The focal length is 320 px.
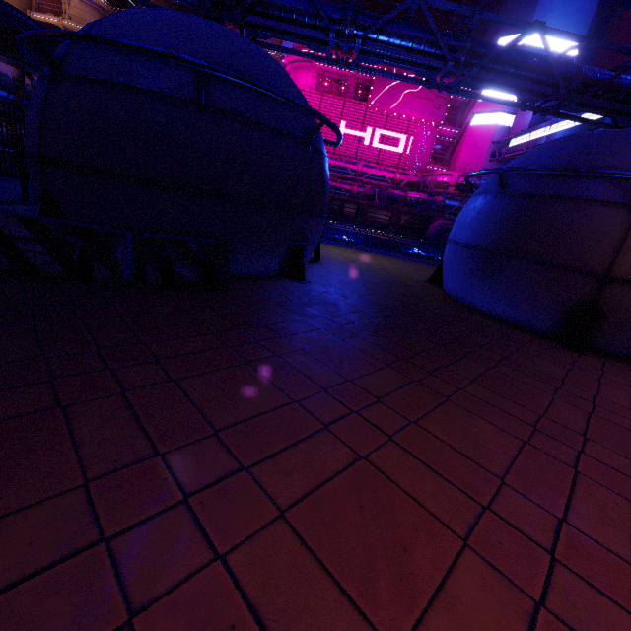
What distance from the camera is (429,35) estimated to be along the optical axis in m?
13.0

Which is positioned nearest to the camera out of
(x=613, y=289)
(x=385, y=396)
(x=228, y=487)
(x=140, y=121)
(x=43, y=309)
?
(x=228, y=487)

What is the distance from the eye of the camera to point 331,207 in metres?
45.0

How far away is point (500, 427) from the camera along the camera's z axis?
3547mm

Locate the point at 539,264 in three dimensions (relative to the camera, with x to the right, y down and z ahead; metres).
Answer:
(5.35, -1.21, 7.53)

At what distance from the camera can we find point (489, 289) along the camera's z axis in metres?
8.62

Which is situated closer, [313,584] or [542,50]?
[313,584]

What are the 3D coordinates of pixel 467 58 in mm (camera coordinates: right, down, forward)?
(6397, -10786, 13250)

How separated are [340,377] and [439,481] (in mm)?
1606

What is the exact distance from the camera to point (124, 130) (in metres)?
5.61

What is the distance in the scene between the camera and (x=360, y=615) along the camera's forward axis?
162cm

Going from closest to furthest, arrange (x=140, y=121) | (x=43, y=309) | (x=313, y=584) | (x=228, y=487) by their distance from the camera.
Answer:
(x=313, y=584) < (x=228, y=487) < (x=43, y=309) < (x=140, y=121)

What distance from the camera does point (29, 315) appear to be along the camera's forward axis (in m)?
3.80

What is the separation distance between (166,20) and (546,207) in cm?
911

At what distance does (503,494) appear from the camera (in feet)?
8.54

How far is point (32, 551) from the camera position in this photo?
160cm

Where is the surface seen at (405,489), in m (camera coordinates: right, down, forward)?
(0.70, 1.35, 2.45)

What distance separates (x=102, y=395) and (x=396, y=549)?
8.58 feet

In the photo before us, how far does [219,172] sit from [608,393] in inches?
308

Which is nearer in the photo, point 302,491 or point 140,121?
point 302,491

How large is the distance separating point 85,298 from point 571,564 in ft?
19.6

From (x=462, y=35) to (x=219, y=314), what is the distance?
55.4 ft

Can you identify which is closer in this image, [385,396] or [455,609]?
[455,609]
